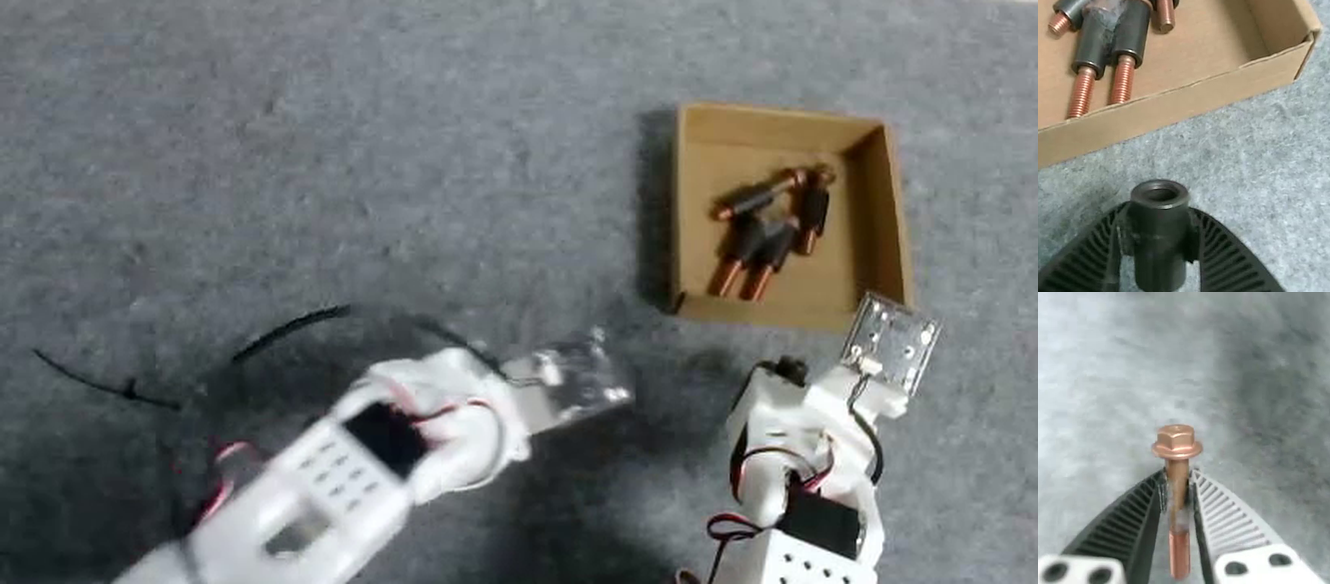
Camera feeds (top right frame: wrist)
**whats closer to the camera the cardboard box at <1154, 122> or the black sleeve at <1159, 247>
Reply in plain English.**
The black sleeve sits closer.

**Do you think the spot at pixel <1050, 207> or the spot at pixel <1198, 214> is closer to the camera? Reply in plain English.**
That's the spot at pixel <1198, 214>.

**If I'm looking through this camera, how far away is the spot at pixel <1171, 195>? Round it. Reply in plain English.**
It's roughly 5 inches from the lens.

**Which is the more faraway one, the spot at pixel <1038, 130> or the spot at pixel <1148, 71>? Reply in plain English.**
The spot at pixel <1148, 71> is further away.

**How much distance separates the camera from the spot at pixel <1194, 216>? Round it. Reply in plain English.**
Somewhere near 5 inches.

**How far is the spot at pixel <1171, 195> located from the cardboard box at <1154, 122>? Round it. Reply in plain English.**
Around 2 inches, point to point.

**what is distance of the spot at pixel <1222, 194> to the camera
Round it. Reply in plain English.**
It's roughly 6 inches from the lens.

